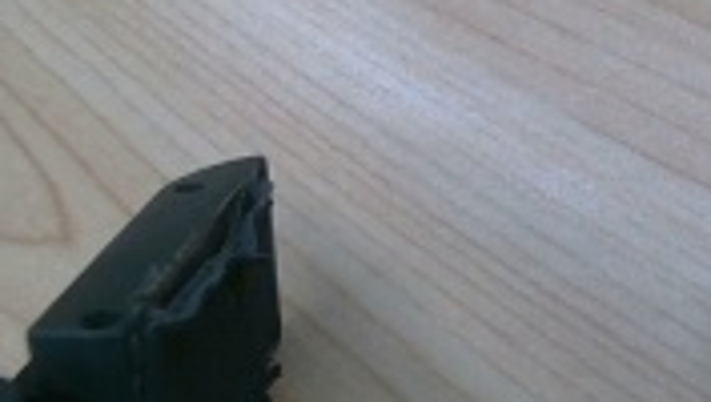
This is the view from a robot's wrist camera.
Camera-to-point (x=415, y=102) range? Use millimeters. Answer in JSON. -> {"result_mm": 124}
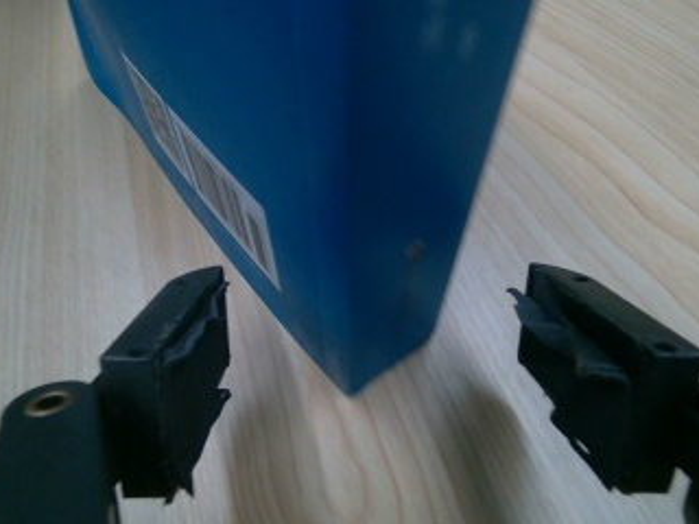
Camera-to-point (x=518, y=75) range? Use millimeters. Answer in JSON. -> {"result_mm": 188}
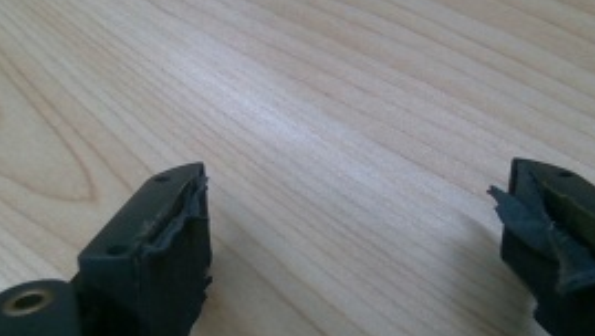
Camera-to-point (x=401, y=332) range? Use millimeters. Answer in JSON. -> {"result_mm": 101}
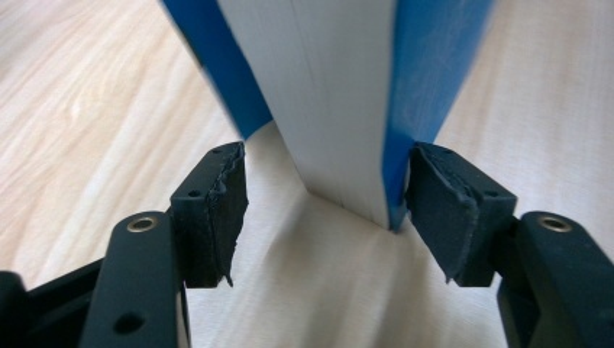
Camera-to-point (x=352, y=212) range? Use millimeters. Answer in JSON. -> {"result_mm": 118}
